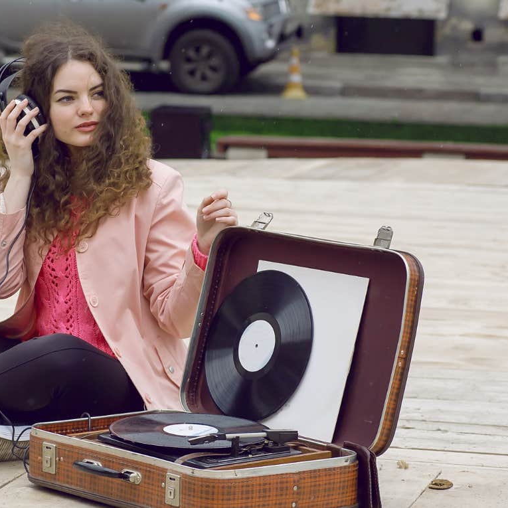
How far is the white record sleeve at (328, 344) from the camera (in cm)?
289.5
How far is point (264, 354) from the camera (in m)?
2.99
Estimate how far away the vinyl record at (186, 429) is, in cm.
281.1
